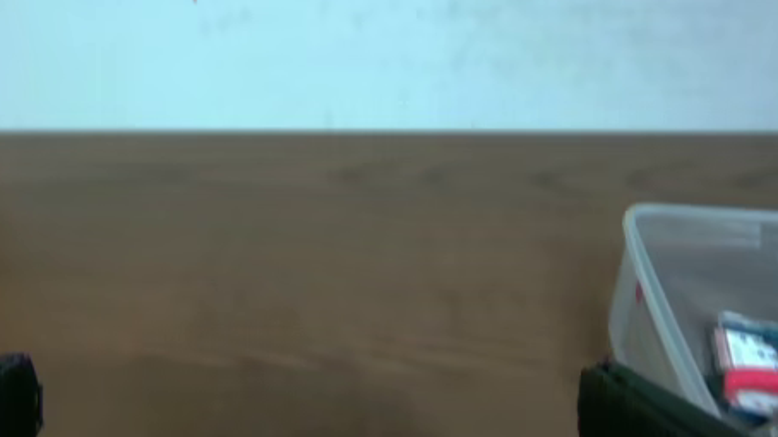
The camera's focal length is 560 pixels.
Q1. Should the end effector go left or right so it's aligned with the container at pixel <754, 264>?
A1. My answer: right.

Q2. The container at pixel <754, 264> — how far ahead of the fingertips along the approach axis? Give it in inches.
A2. About 9.2 in.

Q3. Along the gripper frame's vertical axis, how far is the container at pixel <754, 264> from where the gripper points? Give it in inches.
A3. Move the gripper 5.1 in down.

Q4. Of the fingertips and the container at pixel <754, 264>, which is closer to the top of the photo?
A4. The container at pixel <754, 264> is nearer the top of the photo than the fingertips.

